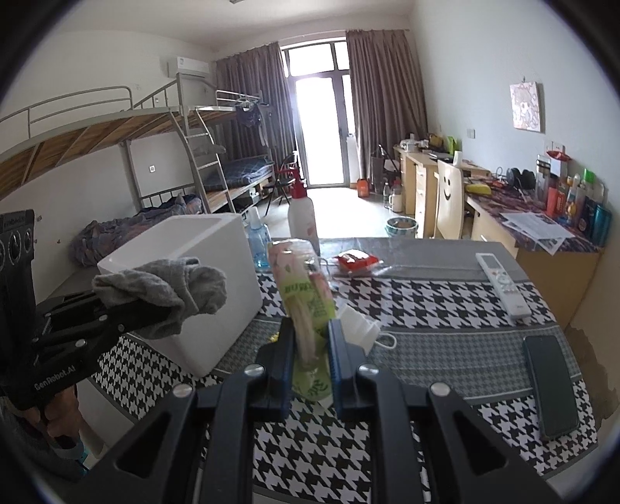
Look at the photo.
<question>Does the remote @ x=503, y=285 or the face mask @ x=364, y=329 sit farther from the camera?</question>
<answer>remote</answer>
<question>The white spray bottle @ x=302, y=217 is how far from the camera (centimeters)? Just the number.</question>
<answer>39.2</answer>
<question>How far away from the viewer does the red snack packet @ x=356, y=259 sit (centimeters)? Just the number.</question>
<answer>43.3</answer>
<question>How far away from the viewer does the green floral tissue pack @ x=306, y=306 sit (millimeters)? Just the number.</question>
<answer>112</answer>
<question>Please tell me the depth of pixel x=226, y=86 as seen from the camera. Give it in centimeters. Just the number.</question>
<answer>308.8</answer>
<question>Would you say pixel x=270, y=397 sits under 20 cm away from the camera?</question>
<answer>Yes</answer>
